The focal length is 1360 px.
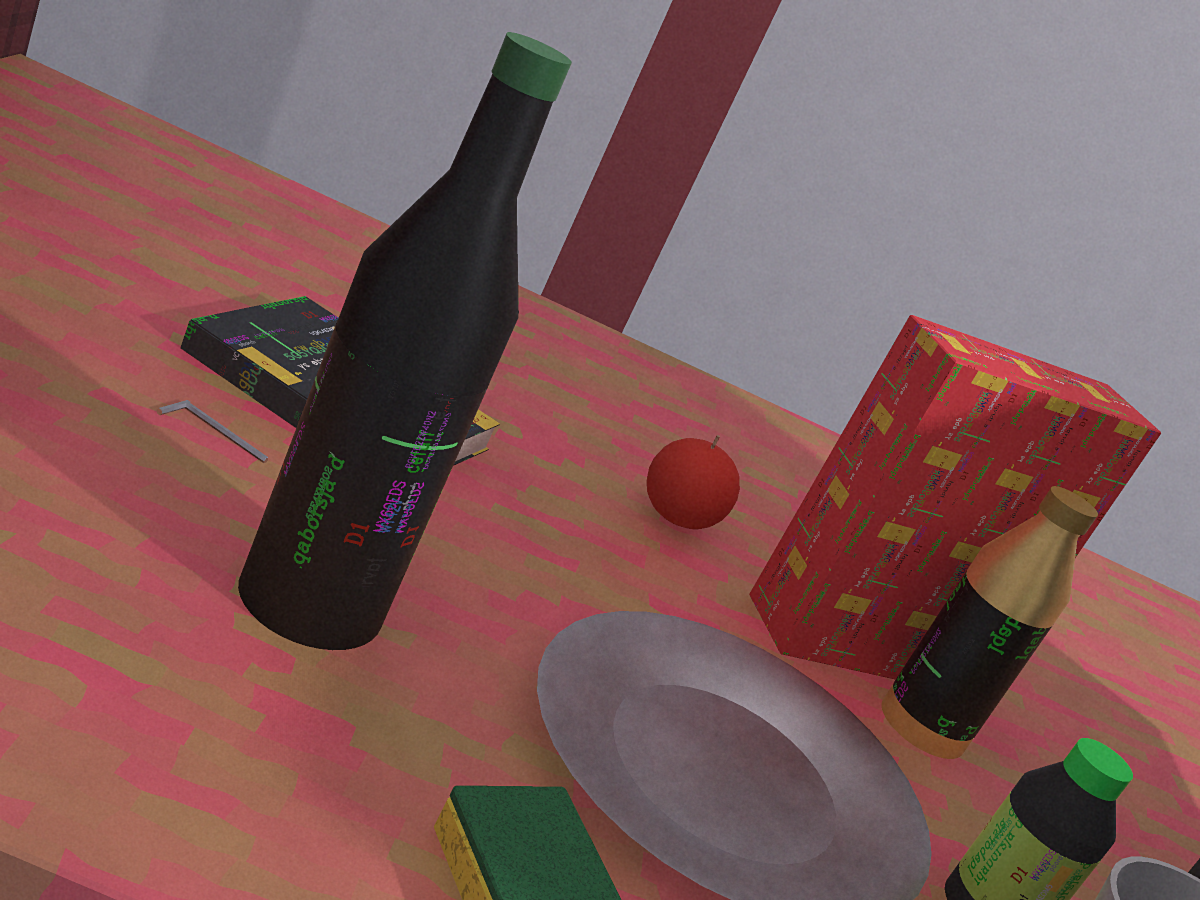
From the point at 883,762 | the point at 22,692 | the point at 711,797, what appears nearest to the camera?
the point at 22,692

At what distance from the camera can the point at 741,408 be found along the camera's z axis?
3.955 feet

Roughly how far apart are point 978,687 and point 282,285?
57.1 cm

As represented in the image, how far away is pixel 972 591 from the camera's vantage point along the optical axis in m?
0.800

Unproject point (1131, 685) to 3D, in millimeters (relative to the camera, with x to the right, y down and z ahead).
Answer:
(408, 181, 1046)

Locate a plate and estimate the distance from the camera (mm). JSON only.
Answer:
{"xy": [730, 762], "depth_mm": 724}

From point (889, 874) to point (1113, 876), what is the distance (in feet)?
0.393

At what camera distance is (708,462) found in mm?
921

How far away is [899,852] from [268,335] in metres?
0.500

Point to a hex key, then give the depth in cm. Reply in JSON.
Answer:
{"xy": [214, 425], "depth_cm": 80.0}

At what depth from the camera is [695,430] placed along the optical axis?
1116mm

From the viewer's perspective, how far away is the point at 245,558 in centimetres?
70.5

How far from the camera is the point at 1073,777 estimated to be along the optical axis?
0.667 meters

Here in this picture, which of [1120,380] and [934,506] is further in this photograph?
[1120,380]

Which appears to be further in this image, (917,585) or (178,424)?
(917,585)

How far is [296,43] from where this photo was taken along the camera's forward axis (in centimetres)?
309.2

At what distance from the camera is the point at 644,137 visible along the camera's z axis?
6.259 ft

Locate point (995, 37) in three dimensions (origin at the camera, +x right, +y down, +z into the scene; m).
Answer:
(0.824, -0.860, 2.842)

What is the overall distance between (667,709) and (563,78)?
345 millimetres
